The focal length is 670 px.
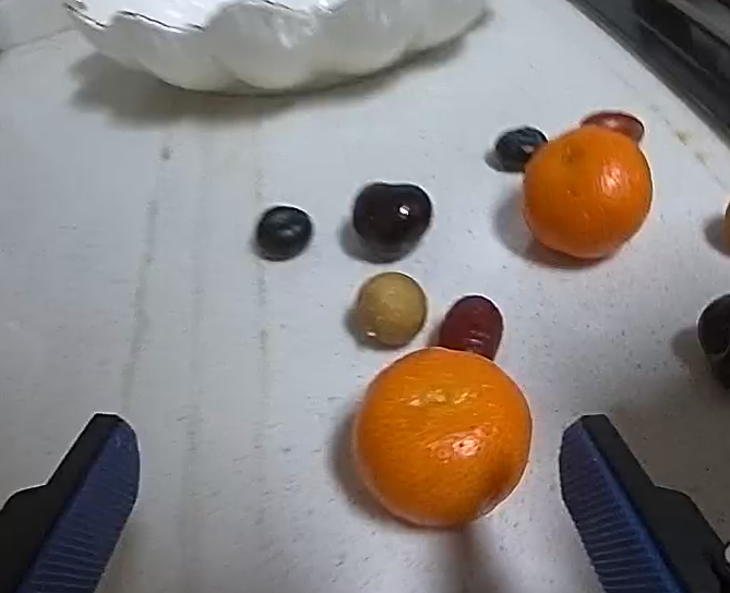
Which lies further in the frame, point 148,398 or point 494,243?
point 494,243

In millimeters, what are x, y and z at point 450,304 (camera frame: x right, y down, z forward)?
(29, 3, 225)

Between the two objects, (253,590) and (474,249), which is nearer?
(253,590)

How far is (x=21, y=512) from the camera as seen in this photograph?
81 millimetres

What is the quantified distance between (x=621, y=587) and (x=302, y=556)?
0.333 feet

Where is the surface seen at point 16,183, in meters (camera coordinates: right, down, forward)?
(-0.192, -0.059, 0.330)

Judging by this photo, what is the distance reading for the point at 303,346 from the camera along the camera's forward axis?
22.2 cm

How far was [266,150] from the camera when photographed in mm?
311

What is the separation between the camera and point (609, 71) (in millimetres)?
322

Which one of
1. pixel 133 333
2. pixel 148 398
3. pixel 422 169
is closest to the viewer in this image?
pixel 148 398

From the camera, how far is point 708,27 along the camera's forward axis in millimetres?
331

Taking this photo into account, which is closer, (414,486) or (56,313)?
(414,486)

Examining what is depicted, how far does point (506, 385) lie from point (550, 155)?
0.094 metres

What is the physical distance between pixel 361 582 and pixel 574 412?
78mm

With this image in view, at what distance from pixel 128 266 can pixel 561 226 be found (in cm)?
17.1

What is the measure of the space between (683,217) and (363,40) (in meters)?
0.163

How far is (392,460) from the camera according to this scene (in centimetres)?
15.2

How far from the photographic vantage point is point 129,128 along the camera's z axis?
353 mm

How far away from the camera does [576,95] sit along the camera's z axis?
12.19 inches

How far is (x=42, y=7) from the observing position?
49.1cm

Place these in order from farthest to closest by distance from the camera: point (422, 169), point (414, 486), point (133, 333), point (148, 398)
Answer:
point (422, 169)
point (133, 333)
point (148, 398)
point (414, 486)

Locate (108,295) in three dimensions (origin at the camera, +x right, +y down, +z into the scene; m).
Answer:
(-0.102, 0.001, 0.253)

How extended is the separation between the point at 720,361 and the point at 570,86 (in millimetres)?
188
